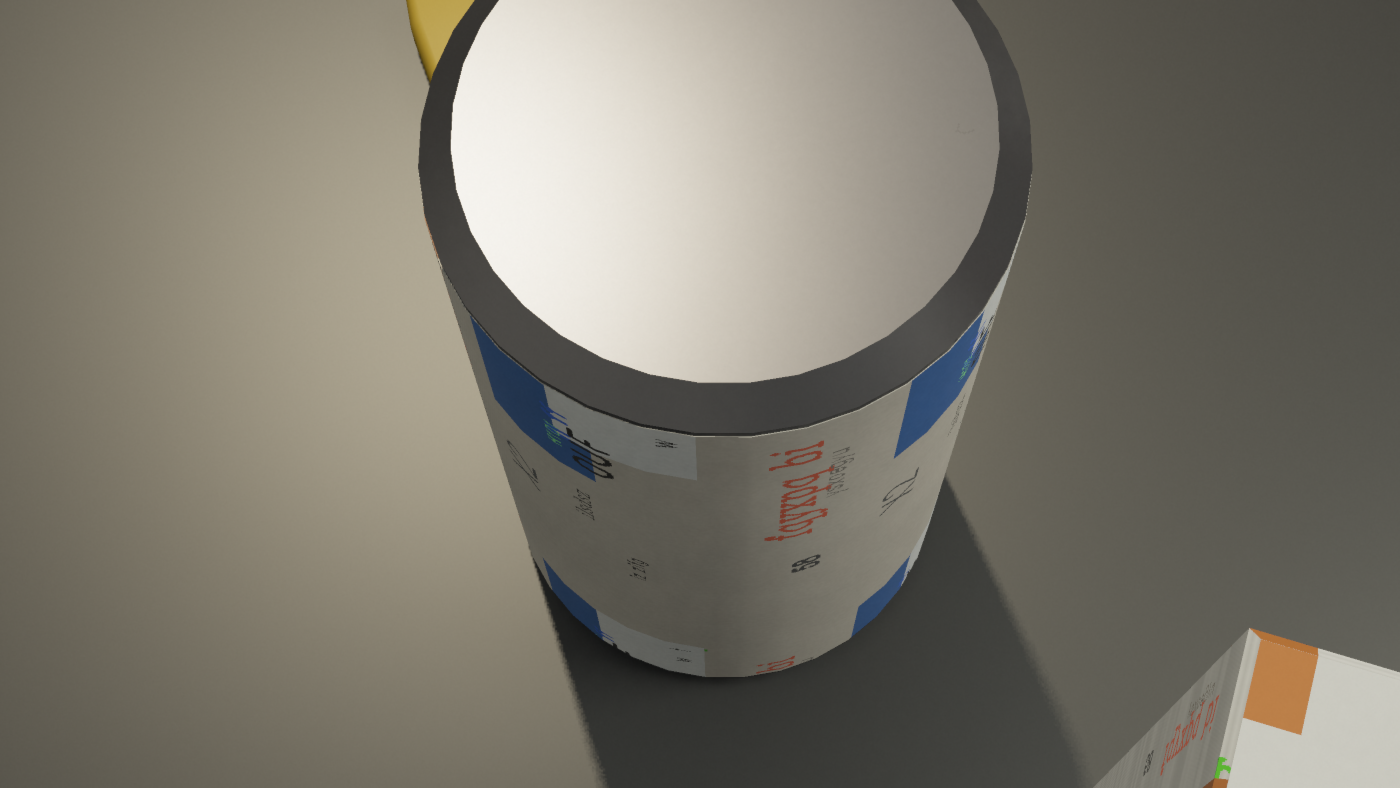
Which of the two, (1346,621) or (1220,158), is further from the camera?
(1220,158)

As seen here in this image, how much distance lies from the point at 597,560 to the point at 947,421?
2.11 inches

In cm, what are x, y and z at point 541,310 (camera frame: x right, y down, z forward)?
(-1.6, -0.9, 21.3)

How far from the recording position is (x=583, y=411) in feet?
0.71

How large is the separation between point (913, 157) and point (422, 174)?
0.171 feet

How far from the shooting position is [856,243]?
0.21 m

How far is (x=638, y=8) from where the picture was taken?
0.23m

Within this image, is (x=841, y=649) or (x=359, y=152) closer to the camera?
(x=841, y=649)

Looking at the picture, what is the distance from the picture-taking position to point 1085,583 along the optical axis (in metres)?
0.33

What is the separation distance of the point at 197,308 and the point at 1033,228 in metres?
0.14

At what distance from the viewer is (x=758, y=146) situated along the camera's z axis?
219 millimetres

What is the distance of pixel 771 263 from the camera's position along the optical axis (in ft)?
0.70

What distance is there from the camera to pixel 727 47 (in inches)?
8.80

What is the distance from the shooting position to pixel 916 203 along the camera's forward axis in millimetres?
217

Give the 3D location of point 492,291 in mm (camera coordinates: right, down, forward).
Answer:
(-21, -11, 215)

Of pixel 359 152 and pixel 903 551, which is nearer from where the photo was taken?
pixel 903 551

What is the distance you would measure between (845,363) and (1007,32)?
16.7 cm
